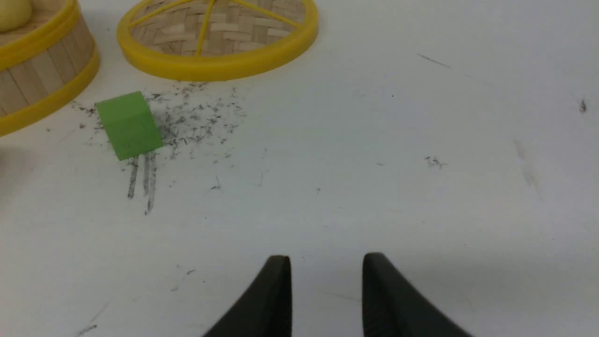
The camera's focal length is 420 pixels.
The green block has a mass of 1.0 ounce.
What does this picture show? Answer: A scuffed white surface holds a small block and round woven items with yellow rims, with the dark tips of a gripper at the bottom edge.
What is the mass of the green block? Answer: The green block has a mass of 1.0 ounce.
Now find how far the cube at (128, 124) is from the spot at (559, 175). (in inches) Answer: 10.8 inches.
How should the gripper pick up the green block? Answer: Close the fingers gently on two opposite sides of the block and lift it straight up.
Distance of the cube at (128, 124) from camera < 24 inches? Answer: Yes.
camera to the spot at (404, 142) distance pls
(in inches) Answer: 11.5 inches.
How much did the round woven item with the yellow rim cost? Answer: I can't tell its price from the photo.
